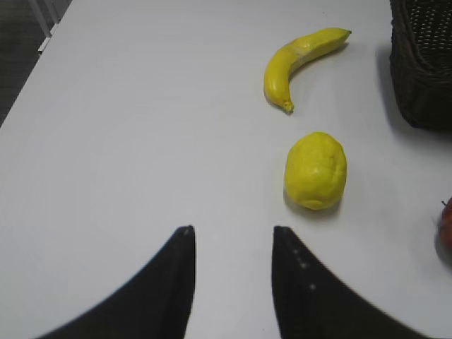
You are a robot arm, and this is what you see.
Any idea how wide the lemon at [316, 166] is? 2.2 inches
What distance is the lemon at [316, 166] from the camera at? 12.8 inches
